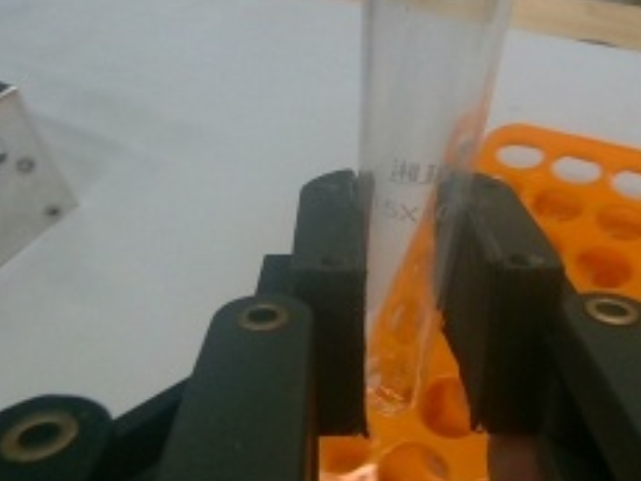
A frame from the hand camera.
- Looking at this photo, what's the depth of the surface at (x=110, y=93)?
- ~0.415 m
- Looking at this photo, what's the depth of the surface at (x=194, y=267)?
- ~0.289 m
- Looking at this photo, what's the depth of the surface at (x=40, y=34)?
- ~0.497 m
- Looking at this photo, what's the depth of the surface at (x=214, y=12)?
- ~0.483 m
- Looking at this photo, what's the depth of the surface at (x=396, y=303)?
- ~0.090 m
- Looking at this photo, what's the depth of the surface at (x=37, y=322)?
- ~0.281 m
